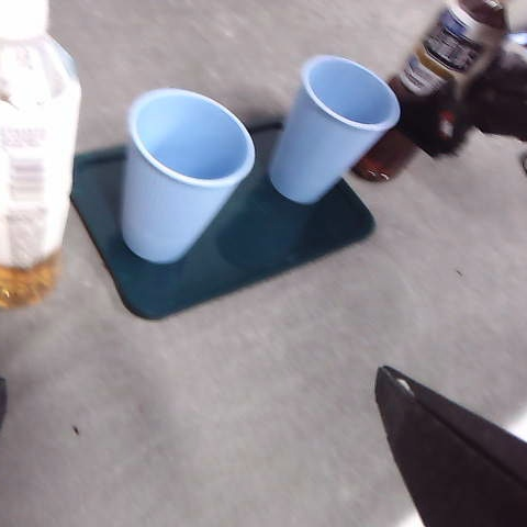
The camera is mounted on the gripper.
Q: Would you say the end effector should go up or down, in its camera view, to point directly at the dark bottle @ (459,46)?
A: up
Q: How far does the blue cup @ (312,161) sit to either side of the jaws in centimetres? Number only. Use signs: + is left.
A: -10.2
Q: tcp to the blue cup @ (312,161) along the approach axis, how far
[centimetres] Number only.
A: 32.8
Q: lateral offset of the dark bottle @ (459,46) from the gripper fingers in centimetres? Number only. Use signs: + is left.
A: -21.9
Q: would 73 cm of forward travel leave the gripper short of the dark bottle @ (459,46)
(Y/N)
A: N
